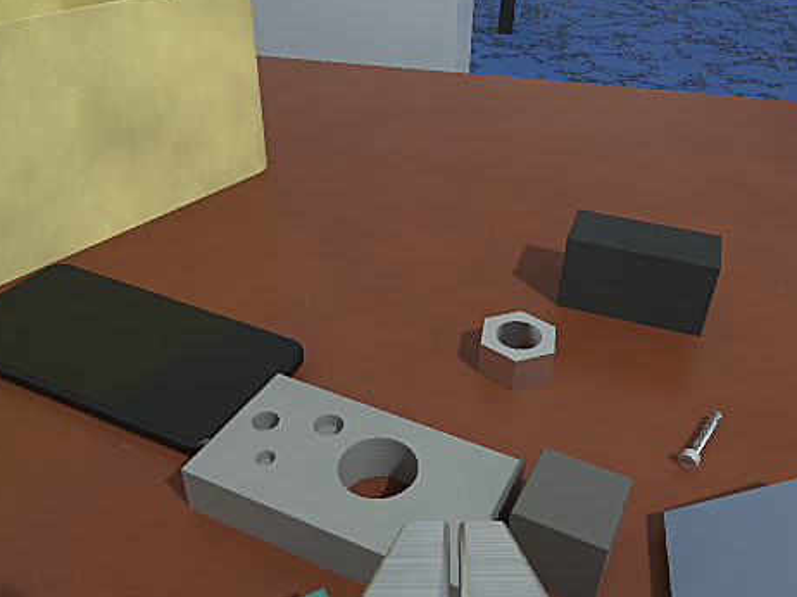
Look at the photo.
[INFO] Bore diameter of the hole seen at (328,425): 1.1cm
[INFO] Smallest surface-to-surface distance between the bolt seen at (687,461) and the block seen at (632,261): 5.9cm
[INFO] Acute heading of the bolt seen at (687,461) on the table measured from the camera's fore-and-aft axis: 39 deg
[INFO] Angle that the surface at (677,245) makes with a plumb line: 90 deg
